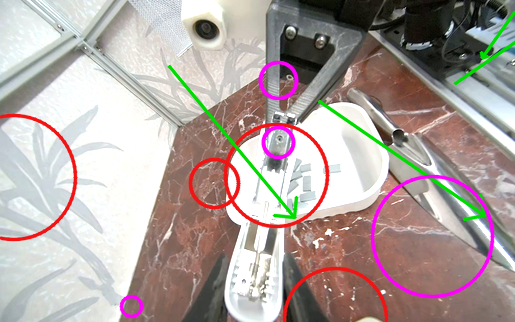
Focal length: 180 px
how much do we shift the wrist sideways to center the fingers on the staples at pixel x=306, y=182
9.2 cm to the right
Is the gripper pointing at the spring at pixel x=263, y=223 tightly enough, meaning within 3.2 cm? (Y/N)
Y
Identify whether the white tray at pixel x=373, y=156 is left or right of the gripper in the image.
right
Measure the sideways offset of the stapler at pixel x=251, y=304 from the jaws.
0.2 cm to the left
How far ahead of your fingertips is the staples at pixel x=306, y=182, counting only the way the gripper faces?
20.7 cm
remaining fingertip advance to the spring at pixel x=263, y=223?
1.3 cm
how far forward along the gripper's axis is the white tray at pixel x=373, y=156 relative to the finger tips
16.0 cm
